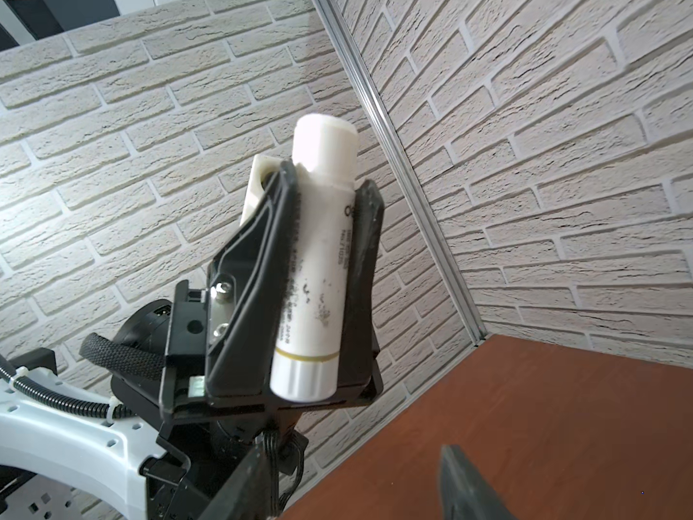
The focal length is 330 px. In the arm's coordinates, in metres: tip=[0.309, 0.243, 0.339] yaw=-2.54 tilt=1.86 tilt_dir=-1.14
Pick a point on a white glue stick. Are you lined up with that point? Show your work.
White glue stick: at (306, 360)
Going straight down, the gripper lands: below the image
Gap right in the image ≈ -0.002 m
Gap up in the image ≈ 0.022 m
Image right, in the arm's axes = (cos(yaw), sin(yaw)) = (cos(-2.54), sin(-2.54)) = (-0.824, -0.566)
Image up, in the arm's axes = (-sin(yaw), cos(yaw)) = (0.566, -0.824)
Move = gap right × image right + gap up × image up = -0.002 × (-0.824, -0.566) + 0.022 × (0.566, -0.824) = (0.014, -0.017) m
Target = tip + move = (0.309, 0.243) + (0.014, -0.017) = (0.323, 0.226) m
Distance to move = √(0.014² + (-0.017)²) = 0.022 m
Lined up (within 0.02 m)? 0.022 ≥ 0.02, so no
